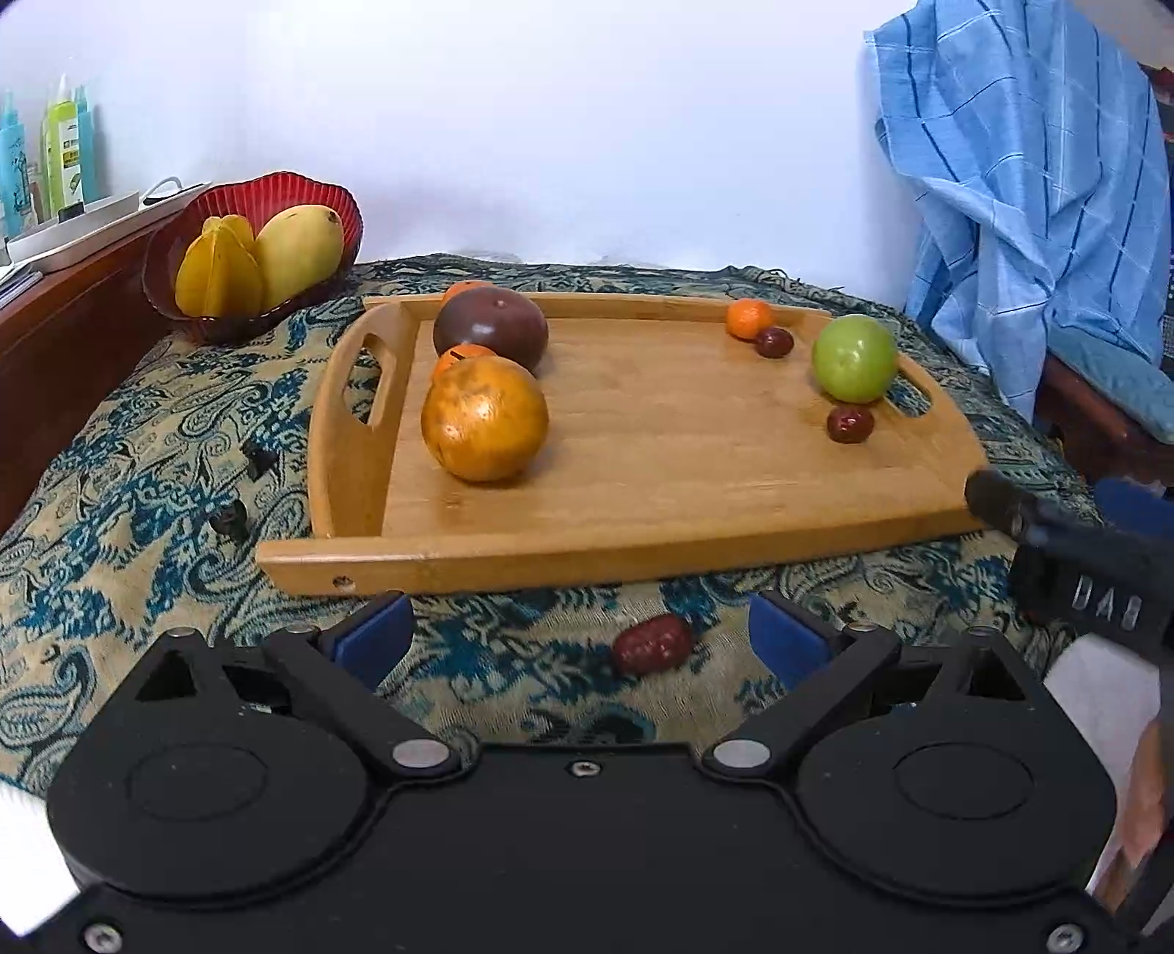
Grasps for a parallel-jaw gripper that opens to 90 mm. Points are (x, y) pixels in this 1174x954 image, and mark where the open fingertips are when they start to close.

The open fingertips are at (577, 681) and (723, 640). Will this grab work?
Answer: Yes

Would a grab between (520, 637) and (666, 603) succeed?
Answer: No

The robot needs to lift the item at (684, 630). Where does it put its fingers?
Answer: [[630, 610], [676, 699]]

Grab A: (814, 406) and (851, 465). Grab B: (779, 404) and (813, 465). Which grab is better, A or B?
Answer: A

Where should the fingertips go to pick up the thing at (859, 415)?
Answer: [[797, 437], [886, 432]]

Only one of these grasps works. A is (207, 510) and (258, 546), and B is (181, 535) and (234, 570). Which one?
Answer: A

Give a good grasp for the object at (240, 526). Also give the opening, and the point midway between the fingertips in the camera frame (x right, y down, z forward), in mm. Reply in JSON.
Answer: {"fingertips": [[232, 558], [235, 495]], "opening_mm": 41, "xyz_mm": [-158, 28, 210]}

